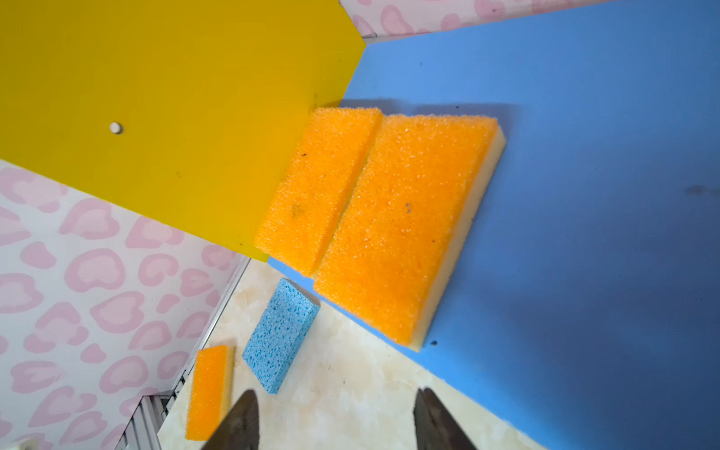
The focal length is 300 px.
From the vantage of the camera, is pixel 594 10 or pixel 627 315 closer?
pixel 627 315

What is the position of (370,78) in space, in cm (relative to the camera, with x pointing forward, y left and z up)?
(25.5, -0.8, 11.4)

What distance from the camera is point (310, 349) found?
365 millimetres

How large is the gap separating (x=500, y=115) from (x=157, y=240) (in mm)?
501

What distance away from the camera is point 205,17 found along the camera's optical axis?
171mm

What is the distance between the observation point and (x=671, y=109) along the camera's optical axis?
13.9cm

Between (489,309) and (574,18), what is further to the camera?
(574,18)

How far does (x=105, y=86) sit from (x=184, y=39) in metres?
0.049

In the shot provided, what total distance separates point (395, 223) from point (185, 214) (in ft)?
0.443

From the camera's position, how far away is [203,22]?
17.1cm

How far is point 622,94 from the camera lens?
0.151 m

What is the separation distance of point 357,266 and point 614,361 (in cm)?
11.3

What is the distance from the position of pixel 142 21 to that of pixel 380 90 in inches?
6.23

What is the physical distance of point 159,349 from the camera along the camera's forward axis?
20.26 inches

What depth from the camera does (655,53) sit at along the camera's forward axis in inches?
5.91

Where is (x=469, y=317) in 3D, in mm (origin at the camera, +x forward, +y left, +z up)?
(151, -53, -42)

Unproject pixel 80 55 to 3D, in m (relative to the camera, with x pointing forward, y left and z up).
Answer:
(0.135, 0.134, 0.076)

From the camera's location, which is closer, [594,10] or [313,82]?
[594,10]

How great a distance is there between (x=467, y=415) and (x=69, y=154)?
1.062ft

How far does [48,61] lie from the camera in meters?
0.128

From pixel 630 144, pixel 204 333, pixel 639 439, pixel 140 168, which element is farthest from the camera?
pixel 204 333

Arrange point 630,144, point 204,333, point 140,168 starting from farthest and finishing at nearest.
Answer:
point 204,333 > point 140,168 > point 630,144

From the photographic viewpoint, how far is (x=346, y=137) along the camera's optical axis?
213 mm
